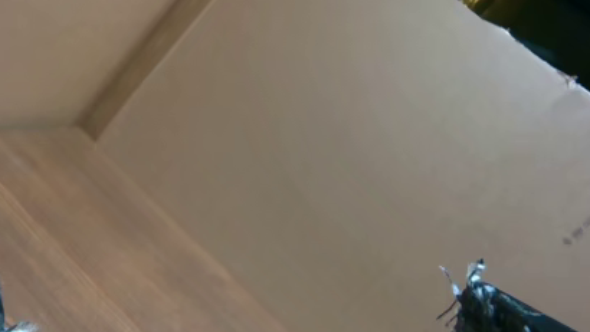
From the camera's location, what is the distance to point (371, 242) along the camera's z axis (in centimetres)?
101.5

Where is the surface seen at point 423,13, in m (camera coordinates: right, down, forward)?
(0.257, -0.309, 0.962)

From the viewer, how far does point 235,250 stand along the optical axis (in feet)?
3.44

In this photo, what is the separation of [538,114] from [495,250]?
0.28 metres

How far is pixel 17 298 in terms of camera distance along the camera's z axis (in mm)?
554

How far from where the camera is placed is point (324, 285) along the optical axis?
3.394 feet

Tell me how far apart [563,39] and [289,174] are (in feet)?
7.54

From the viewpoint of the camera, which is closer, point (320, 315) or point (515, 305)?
point (515, 305)

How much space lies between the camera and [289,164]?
102.1 cm

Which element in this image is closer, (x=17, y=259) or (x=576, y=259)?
(x=17, y=259)

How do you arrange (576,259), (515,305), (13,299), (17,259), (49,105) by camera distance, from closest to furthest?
(515,305) → (13,299) → (17,259) → (49,105) → (576,259)

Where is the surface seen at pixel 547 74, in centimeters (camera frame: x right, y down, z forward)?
(47.8, -17.8, 94.6)

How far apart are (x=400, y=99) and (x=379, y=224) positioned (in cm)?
26.2

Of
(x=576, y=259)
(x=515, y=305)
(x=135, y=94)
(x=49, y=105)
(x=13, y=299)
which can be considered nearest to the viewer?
(x=515, y=305)

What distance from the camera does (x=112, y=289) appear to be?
2.302ft

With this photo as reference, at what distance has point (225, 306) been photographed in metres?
0.92

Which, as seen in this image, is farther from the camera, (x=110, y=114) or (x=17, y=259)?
(x=110, y=114)

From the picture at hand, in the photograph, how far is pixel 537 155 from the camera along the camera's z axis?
3.153 ft

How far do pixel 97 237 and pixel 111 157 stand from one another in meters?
0.33

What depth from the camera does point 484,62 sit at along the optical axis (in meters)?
0.96

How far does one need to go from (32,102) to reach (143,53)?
28.4 cm

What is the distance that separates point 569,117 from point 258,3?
0.65 metres

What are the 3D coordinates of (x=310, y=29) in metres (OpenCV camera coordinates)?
(0.030, -0.291, 0.990)
